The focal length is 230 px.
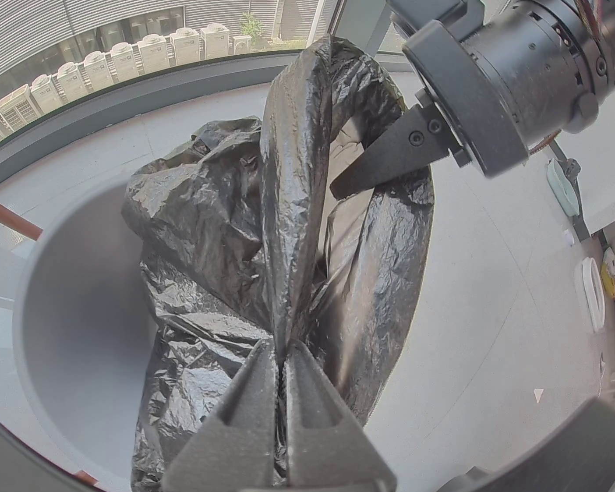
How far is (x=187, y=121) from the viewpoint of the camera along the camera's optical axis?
0.438m

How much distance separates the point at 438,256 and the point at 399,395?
1.023 ft

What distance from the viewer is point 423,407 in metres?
0.380

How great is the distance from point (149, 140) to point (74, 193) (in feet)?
0.655

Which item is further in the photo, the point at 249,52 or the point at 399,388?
the point at 249,52

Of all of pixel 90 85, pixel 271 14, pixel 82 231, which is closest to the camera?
pixel 82 231

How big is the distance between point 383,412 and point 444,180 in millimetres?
619

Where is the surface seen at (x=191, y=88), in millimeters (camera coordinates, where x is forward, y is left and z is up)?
(437, 278, 390)

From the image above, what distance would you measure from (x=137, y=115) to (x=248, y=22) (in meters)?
0.394

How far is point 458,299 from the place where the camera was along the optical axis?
48.9 cm

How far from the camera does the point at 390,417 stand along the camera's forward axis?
35.7cm

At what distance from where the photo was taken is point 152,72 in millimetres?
394

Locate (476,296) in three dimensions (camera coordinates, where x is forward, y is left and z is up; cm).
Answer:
(51.0, -42.7, -13.3)

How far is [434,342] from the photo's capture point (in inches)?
17.04

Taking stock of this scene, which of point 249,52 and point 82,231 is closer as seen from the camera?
point 82,231

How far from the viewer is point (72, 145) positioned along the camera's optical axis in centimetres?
32.4

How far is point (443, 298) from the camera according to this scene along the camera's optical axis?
47.5cm

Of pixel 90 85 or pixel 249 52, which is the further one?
pixel 249 52

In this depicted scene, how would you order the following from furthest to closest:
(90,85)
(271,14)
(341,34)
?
(341,34) → (271,14) → (90,85)

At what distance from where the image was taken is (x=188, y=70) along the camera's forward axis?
0.434m

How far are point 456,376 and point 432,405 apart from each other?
0.283ft

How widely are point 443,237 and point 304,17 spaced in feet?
2.455

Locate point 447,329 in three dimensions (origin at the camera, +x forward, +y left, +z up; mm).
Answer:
(453, -305, -184)
